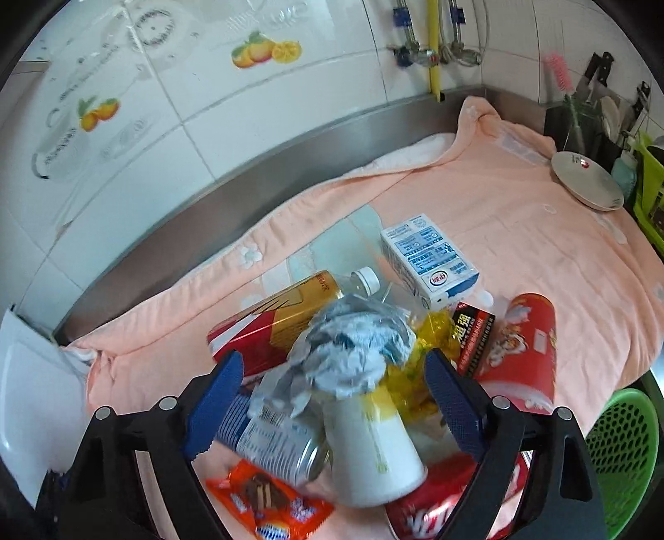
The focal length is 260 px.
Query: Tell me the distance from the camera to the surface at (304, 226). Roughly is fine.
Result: 37 centimeters
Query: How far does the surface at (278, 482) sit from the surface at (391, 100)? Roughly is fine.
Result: 57 centimeters
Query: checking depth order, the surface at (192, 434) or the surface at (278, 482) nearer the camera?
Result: The surface at (192, 434)
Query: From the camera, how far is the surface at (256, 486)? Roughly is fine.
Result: 18 centimeters
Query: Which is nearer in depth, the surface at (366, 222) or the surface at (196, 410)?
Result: The surface at (196, 410)
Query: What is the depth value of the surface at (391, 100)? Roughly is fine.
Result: 37 centimeters
